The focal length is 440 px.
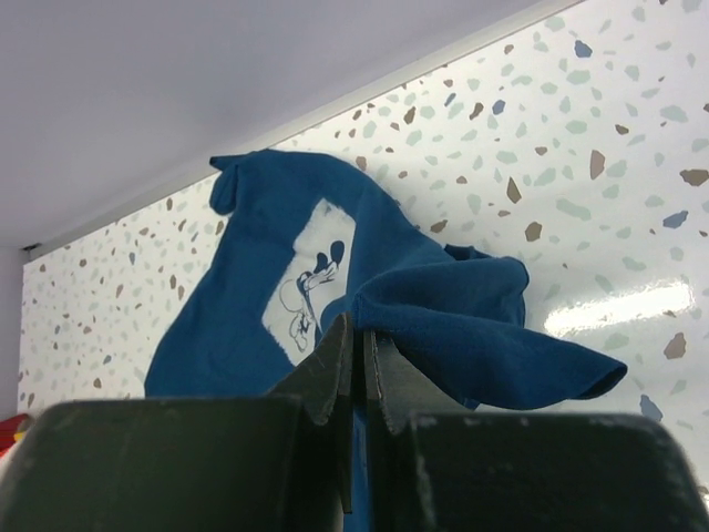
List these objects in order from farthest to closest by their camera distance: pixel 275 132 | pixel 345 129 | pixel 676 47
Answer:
pixel 275 132, pixel 345 129, pixel 676 47

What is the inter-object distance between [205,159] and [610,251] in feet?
1.698

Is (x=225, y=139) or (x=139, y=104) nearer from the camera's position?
(x=139, y=104)

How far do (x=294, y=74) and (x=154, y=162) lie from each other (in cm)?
25.5

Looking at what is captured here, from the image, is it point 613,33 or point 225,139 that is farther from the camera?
point 225,139

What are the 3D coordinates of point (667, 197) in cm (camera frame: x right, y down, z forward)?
(25.3, -6.2, 35.8)

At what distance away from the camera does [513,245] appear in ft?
1.340

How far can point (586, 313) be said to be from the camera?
0.371 meters

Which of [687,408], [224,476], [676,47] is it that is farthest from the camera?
[676,47]

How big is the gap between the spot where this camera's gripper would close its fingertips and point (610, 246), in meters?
0.311

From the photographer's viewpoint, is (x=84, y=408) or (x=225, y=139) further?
(x=225, y=139)

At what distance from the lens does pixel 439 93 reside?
18.45 inches

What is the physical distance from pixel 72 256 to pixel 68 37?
427 mm

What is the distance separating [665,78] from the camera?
37.5cm

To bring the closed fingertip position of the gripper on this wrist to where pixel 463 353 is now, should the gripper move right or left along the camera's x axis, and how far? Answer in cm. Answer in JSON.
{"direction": "right", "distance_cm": 3.4}

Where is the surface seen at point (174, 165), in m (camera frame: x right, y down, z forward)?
(-0.271, -0.154, 0.622)

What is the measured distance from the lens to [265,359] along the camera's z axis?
507 millimetres

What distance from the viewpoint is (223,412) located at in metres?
0.033

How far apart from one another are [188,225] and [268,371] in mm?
249

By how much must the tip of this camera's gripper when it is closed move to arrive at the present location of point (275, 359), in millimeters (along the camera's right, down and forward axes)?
(-100, 82, 352)

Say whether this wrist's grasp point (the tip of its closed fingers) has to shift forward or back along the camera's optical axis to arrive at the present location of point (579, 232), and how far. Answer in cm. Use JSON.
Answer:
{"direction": "forward", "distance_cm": 23.5}

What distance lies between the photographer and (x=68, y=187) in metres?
0.636

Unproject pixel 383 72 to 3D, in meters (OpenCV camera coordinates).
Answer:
(0.024, -0.232, 0.504)

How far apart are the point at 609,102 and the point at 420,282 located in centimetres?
34.1

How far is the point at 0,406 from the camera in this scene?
0.717 m

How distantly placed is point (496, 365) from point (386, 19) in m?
0.411

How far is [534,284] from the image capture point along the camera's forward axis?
0.393 metres
